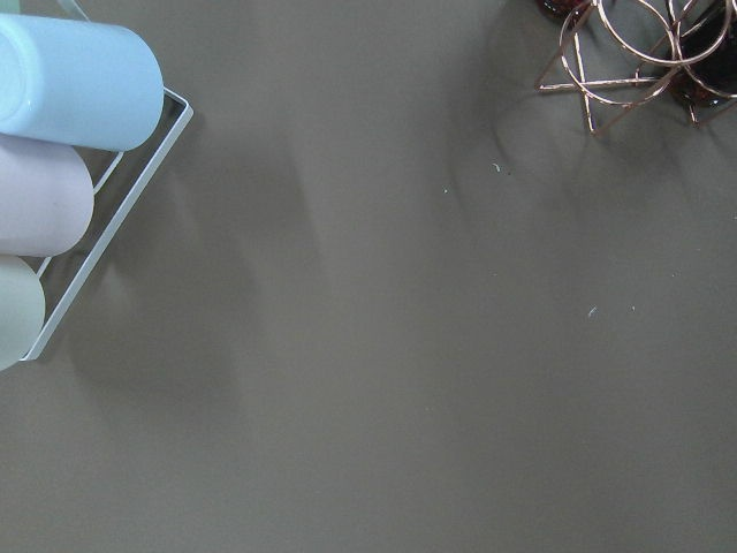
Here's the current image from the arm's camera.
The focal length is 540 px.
Prompt: What depth does the camera see the spot at (468, 258) at in inches?
Response: 16.6

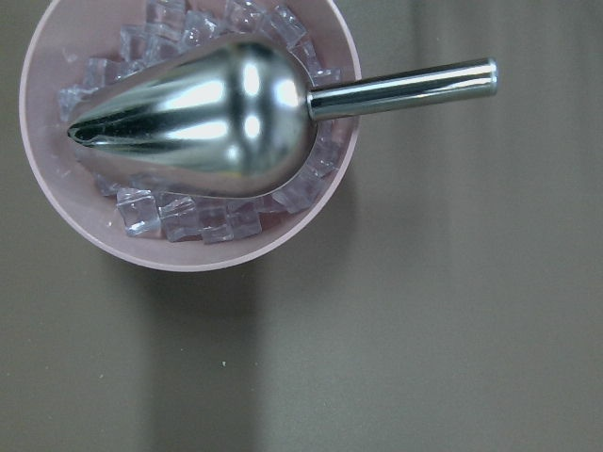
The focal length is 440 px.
Prompt: What depth does the camera see the spot at (247, 367) at in inches?
Response: 13.6

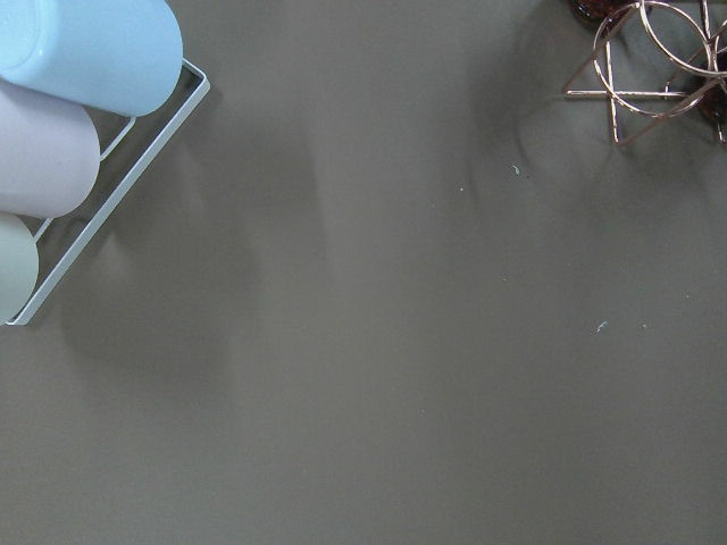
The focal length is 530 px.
Prompt: What depth does the camera see the spot at (635, 517) at in inches?
Response: 15.2

